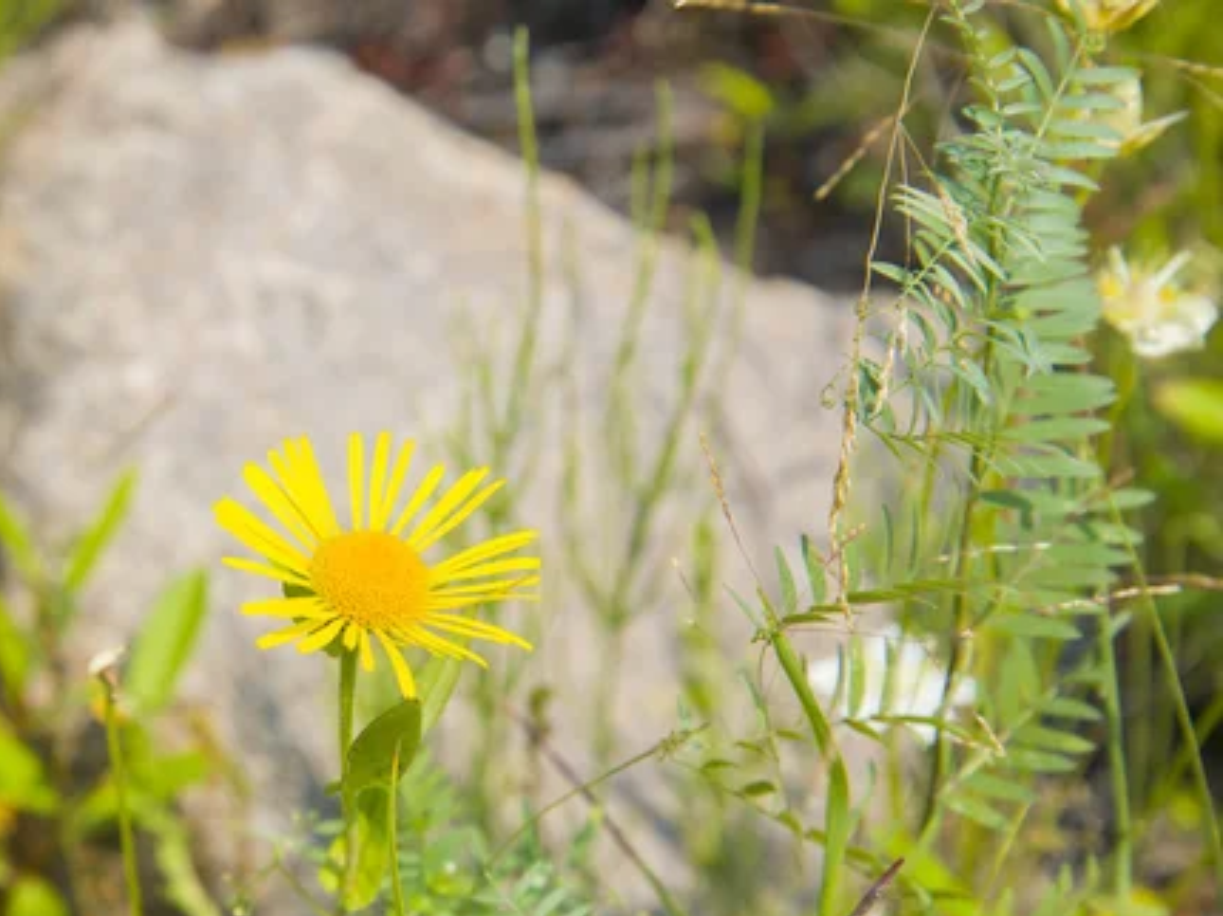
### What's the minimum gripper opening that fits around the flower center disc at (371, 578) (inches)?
0.5 inches.

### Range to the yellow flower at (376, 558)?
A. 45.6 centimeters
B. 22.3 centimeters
B

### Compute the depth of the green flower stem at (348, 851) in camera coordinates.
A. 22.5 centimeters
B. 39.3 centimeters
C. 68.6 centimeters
A

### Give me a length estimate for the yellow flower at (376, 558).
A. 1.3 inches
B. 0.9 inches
A

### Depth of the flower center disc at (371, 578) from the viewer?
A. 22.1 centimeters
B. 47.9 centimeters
A

